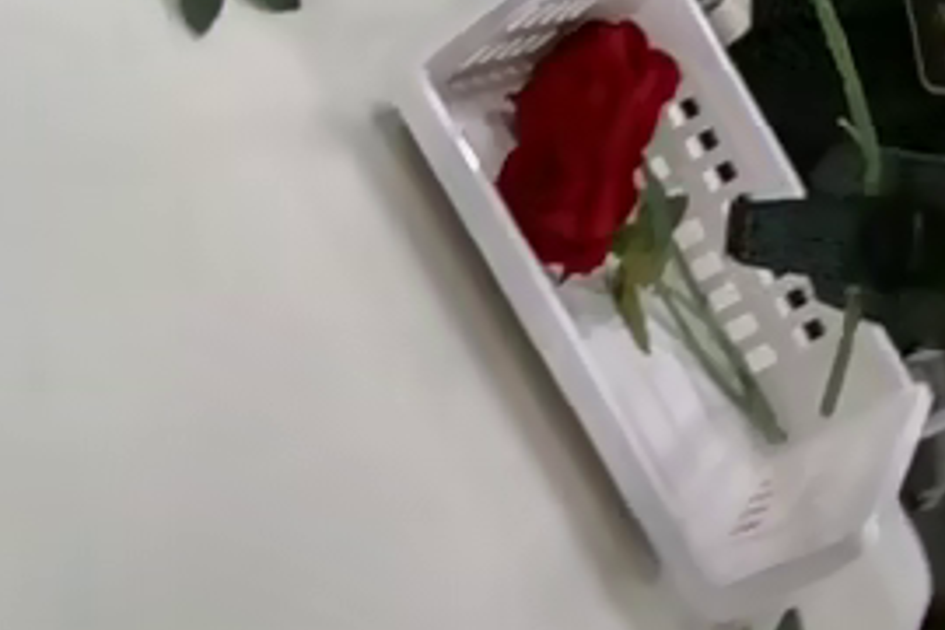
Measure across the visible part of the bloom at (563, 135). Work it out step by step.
True size ≈ 8.0 cm
Edges: (516, 118), (638, 162)
Size in the image = √((638 - 516)² + (162 - 118)²) = 130 px
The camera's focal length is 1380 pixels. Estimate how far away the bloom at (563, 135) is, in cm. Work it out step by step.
Distance = focal length · true size / size in the image = 1380 · 8.0 / 130 = 84.9 cm
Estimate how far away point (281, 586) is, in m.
0.533
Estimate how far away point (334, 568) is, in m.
0.562
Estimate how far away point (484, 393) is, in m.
0.713
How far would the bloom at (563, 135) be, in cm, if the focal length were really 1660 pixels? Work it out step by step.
Distance = focal length · true size / size in the image = 1660 · 8.0 / 130 = 102.2 cm
